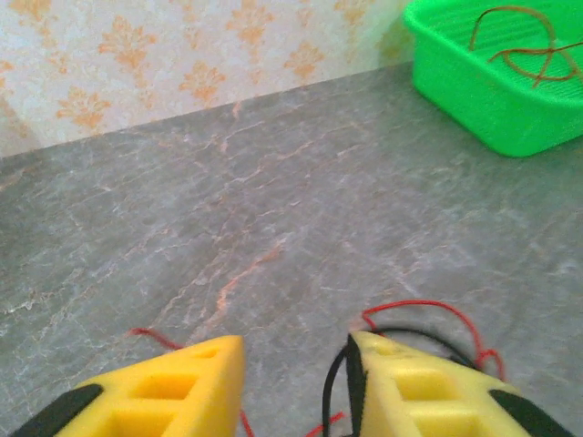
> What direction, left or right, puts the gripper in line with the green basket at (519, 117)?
Right
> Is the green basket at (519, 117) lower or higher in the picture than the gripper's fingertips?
Higher
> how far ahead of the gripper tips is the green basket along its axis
Approx. 30.1 cm
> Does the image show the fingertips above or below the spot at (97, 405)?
Above
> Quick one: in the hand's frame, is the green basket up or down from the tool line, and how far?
0.8 cm up
